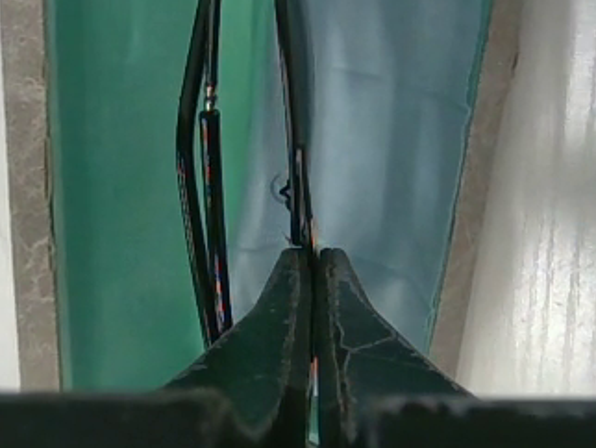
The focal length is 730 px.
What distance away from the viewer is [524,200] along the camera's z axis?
17.4 cm

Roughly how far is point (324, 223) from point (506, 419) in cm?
17.4

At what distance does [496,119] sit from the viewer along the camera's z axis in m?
0.17

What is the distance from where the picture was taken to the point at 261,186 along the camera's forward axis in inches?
8.05

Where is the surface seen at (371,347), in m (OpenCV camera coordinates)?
(0.009, 0.016, 0.093)

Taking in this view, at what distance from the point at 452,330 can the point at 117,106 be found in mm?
103

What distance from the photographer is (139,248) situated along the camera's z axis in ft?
0.59

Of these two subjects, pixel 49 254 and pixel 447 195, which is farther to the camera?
pixel 447 195

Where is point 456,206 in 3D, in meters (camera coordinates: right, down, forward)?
(0.040, -0.005, 0.182)

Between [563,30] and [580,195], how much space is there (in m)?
0.04

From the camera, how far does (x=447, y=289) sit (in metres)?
0.19

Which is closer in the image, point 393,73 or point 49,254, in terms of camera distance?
point 49,254

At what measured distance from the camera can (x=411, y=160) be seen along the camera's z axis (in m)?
0.19

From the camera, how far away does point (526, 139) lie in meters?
0.17

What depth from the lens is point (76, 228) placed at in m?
0.17

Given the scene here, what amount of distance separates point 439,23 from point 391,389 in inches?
4.69

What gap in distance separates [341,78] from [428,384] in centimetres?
12.7

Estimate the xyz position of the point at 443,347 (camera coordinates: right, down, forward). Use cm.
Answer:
(3.9, 3.3, 19.5)

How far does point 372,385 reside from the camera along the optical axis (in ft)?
0.26

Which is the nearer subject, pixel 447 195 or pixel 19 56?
pixel 19 56
